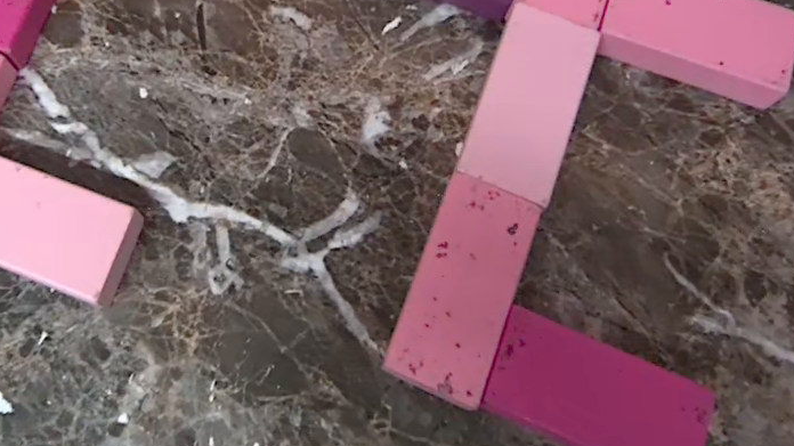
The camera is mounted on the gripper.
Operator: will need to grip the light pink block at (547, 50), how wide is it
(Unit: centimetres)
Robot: 3.0 cm
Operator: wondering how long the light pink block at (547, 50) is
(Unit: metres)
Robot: 0.059 m
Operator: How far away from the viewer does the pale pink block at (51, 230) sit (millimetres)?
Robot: 237 mm
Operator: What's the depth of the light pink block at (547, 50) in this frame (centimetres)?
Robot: 25.2 cm
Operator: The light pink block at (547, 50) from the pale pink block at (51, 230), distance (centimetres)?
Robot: 16.7 cm
